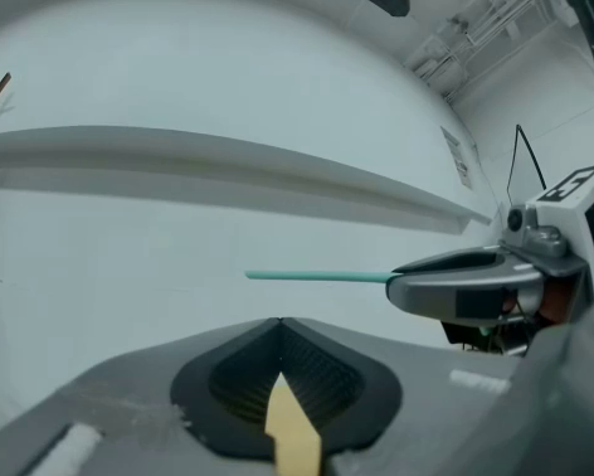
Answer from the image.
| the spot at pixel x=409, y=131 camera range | 90.9 centimeters |
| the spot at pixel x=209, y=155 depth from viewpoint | 51.9 centimeters |
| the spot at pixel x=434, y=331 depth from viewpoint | 94.2 centimeters |
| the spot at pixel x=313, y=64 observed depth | 69.1 centimeters |
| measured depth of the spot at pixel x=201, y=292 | 50.0 centimeters |
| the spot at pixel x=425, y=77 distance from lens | 142.1 centimeters |
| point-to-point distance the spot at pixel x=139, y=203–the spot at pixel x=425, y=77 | 261.2 centimeters |
